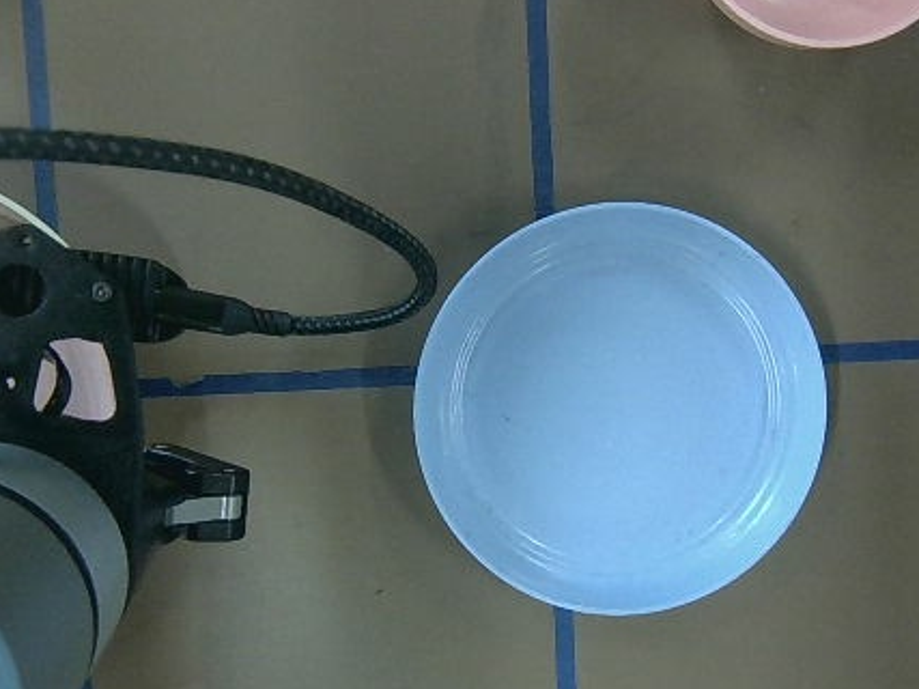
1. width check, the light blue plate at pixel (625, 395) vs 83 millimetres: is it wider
yes
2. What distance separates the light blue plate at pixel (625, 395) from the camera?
499 millimetres
